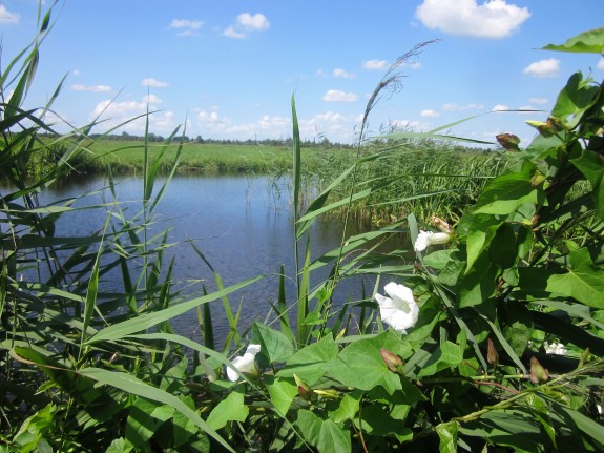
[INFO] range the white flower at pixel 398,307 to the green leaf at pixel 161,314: 10.5 inches.
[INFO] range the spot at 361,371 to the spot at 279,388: 3.7 inches.
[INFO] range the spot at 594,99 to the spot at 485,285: 8.8 inches.
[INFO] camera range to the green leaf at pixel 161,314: 36.0 inches.
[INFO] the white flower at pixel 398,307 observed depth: 35.9 inches.
